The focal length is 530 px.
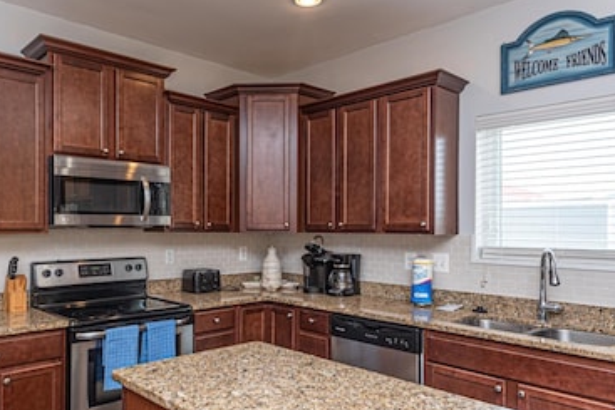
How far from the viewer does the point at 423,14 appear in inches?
139

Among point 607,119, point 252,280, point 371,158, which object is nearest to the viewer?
point 607,119

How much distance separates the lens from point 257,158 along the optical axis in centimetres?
406

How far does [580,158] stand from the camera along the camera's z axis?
10.3 ft

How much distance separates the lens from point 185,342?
324 centimetres

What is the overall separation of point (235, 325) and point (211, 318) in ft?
0.70

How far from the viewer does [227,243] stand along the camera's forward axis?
4421mm

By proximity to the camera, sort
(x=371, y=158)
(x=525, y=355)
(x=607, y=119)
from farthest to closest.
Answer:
(x=371, y=158) → (x=607, y=119) → (x=525, y=355)

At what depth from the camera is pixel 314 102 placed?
406 centimetres

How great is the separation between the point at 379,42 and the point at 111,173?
218 cm

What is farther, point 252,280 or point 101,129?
point 252,280

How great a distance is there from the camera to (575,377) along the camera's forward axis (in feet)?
7.96

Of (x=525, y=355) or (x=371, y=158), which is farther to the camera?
(x=371, y=158)

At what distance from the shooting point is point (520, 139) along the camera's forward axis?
11.1 ft

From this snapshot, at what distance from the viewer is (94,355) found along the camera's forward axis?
276cm

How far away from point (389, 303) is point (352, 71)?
1.85 meters

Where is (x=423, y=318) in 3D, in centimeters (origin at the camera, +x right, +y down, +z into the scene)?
(64, 64, 303)

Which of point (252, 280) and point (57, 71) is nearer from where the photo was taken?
point (57, 71)

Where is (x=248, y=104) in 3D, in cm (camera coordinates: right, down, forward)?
(-46, -76, 406)

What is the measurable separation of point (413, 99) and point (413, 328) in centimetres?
144

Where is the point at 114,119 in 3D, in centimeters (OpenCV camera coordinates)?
(-121, -53, 325)

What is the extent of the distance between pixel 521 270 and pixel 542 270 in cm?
26

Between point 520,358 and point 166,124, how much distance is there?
2.57m
